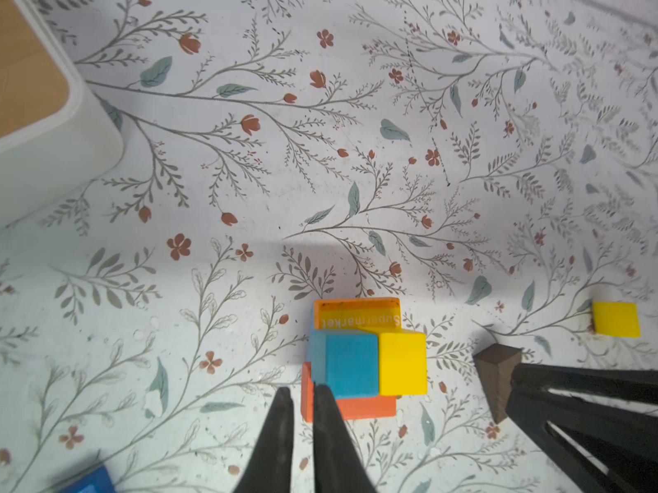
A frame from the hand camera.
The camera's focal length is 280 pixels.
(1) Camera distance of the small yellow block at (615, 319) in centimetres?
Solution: 29.8 centimetres.
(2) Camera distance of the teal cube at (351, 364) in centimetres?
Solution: 14.3 centimetres.
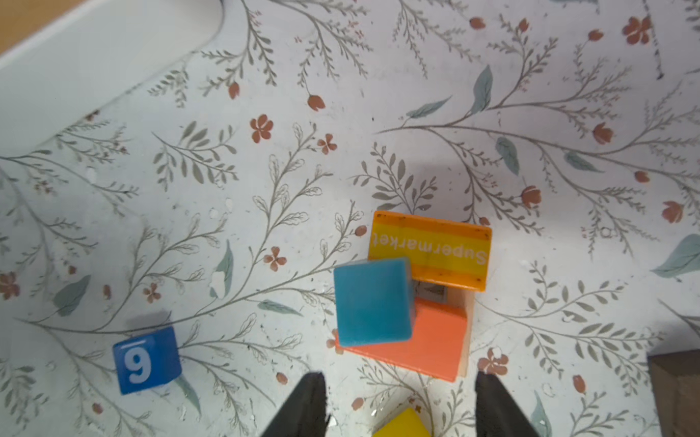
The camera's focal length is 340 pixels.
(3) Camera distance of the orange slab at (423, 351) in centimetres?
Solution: 16.1 centimetres.
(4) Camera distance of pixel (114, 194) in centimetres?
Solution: 25.8 centimetres.
